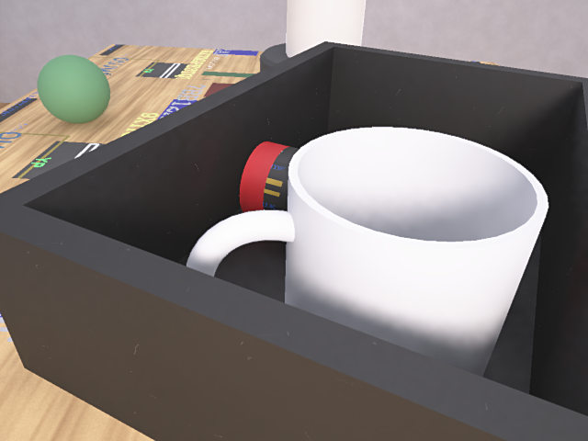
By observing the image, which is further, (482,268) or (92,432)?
(92,432)

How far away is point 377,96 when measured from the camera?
364 mm

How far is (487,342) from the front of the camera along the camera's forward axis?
0.151 meters

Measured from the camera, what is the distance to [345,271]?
13.3cm

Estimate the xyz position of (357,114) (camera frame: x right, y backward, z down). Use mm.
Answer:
(52, -379, -87)

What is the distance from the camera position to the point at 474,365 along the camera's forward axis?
154 millimetres

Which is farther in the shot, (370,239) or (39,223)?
(39,223)

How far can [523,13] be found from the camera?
229.9cm

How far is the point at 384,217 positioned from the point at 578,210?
3.14 inches

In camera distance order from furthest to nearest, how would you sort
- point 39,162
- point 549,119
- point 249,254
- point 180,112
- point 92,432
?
point 39,162, point 549,119, point 249,254, point 180,112, point 92,432

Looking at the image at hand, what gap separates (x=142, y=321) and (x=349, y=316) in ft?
0.198

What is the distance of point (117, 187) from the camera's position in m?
0.190

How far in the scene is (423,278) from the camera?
0.411ft

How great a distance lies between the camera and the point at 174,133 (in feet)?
0.701

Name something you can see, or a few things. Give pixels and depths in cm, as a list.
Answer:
- ball [73,89]: 37.1 cm

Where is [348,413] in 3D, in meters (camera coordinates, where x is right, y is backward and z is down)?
(0.013, -0.107, 0.045)

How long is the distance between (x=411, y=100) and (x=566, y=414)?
0.293m

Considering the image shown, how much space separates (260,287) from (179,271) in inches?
4.17
